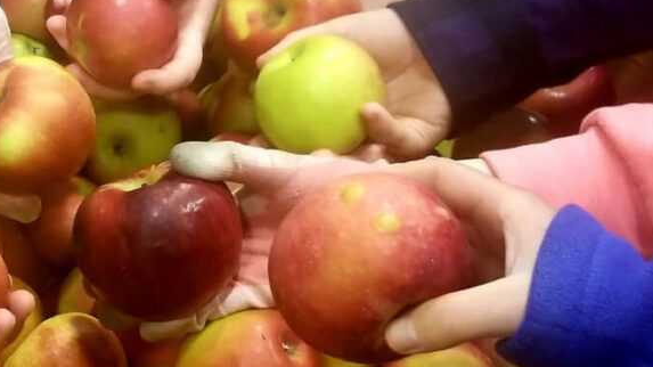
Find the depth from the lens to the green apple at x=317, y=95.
From the look of it, the green apple at x=317, y=95 is 70 centimetres from the camera.

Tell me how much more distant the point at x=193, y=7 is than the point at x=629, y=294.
From the camera, the point at x=193, y=7 is more distant than the point at x=629, y=294 by 28 centimetres.

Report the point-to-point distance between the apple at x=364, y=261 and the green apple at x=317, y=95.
Measured point to point, the apple at x=364, y=261 and the green apple at x=317, y=95 are 15 centimetres apart.

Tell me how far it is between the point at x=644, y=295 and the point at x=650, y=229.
A straight line from the point at x=644, y=295 to the point at x=650, y=229 would be 15 centimetres long.

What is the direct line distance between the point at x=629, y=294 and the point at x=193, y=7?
In the real scene, the point at x=629, y=294 and the point at x=193, y=7 are separated by 34 centimetres, point to point.

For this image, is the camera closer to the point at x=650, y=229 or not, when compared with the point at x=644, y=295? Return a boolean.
False

